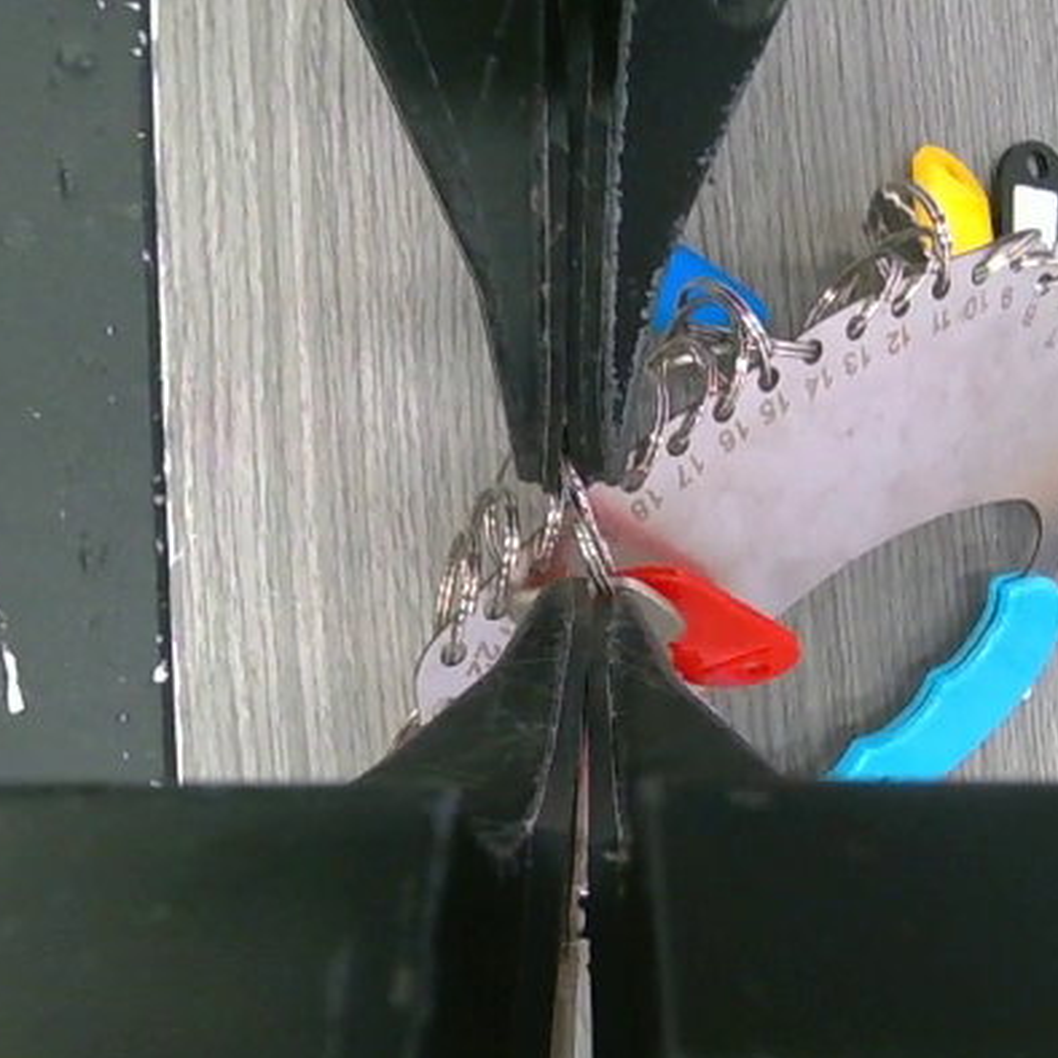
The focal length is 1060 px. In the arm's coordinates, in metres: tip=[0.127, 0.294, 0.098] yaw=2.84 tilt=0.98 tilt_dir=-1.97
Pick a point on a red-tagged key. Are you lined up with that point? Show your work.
Red-tagged key: at (729, 645)
Where the gripper would land, going straight down: (536, 607)
Gap right in the picture: about 0.028 m
Gap up in the picture: about -0.006 m
Picture right, in the arm's axes = (cos(yaw), sin(yaw)) = (cos(2.84), sin(2.84)) = (-0.955, 0.297)
Picture up, in the arm's axes = (-sin(yaw), cos(yaw)) = (-0.297, -0.955)
Move = gap right * picture right + gap up * picture up = 0.028 * (-0.955, 0.297) + (-0.006) * (-0.297, -0.955) = (-0.025, 0.014) m
Target = tip + move = (0.127, 0.294) + (-0.025, 0.014) = (0.102, 0.308) m
Length of the move = sqrt((-0.025)^2 + 0.014^2) = 0.029 m
Lined up (within 0.02 m)? 0.029 >= 0.02, so no
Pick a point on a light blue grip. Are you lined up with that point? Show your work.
Light blue grip: at (973, 691)
Where the gripper would land, going straight down: (536, 607)
Gap right in the picture: about 0.097 m
Gap up in the picture: about -0.018 m
Picture right, in the arm's axes = (cos(yaw), sin(yaw)) = (cos(2.84), sin(2.84)) = (-0.955, 0.297)
Picture up, in the arm's axes = (-sin(yaw), cos(yaw)) = (-0.297, -0.955)
Move = gap right * picture right + gap up * picture up = 0.097 * (-0.955, 0.297) + (-0.018) * (-0.297, -0.955) = (-0.087, 0.046) m
Target = tip + move = (0.127, 0.294) + (-0.087, 0.046) = (0.040, 0.340) m
Length of the move = sqrt((-0.087)^2 + 0.046^2) = 0.098 m
Lined up (within 0.02 m)? 0.098 >= 0.02, so no
